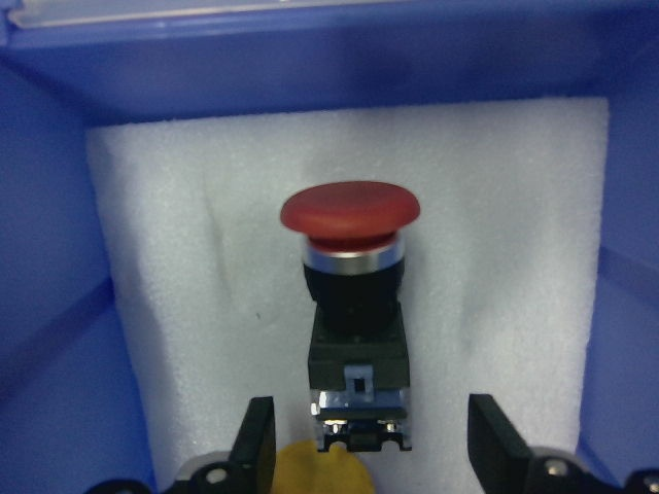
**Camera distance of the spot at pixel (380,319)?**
about 14 centimetres

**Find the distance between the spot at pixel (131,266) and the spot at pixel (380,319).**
about 9 centimetres

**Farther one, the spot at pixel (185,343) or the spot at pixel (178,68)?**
the spot at pixel (185,343)

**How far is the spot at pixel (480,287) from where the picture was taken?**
about 17 centimetres

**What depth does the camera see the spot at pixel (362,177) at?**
about 16 centimetres

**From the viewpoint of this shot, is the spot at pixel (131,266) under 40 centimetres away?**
yep

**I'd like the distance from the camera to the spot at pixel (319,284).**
about 13 centimetres

